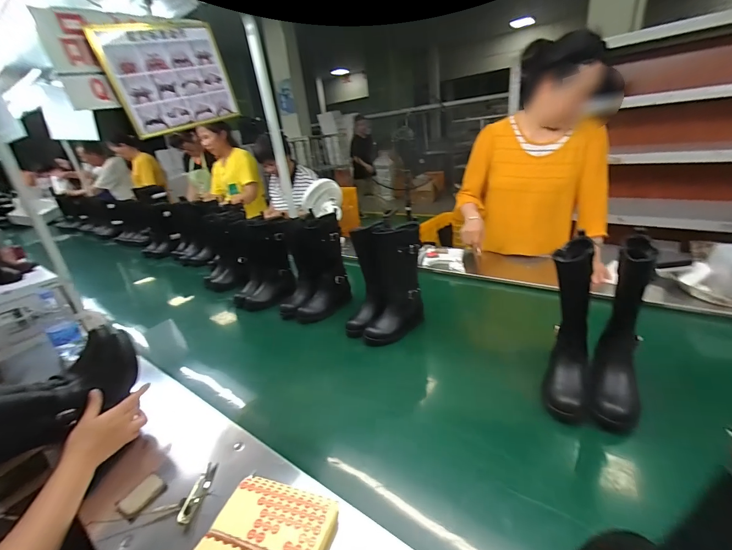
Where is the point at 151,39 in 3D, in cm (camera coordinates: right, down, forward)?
(-70.6, -77.4, 107.6)

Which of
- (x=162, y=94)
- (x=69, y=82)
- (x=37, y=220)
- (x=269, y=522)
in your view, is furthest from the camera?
(x=162, y=94)

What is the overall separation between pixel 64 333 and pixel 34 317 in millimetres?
541

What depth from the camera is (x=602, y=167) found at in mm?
1048

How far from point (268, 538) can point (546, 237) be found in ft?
3.946

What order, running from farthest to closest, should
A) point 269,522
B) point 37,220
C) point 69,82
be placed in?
point 69,82 → point 37,220 → point 269,522

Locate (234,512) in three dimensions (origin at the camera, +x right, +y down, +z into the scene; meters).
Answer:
(-0.188, 0.338, 0.463)

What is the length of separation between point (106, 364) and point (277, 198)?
5.068 ft

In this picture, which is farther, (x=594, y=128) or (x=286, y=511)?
(x=594, y=128)

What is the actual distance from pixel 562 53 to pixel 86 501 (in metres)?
1.542

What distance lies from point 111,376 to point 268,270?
1.997 feet

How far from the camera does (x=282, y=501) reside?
1.562ft

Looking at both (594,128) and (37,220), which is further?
(594,128)

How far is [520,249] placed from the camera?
126.2cm

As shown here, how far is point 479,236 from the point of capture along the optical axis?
1.113 meters

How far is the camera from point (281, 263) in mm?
1204

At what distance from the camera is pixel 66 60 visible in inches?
38.10

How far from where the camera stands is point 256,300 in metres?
1.205

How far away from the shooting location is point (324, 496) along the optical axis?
0.499m

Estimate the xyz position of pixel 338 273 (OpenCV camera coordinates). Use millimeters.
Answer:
(-90, -5, 1061)

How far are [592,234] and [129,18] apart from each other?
1664 millimetres

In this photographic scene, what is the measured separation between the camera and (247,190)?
7.198ft

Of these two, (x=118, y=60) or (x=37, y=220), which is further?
(x=118, y=60)
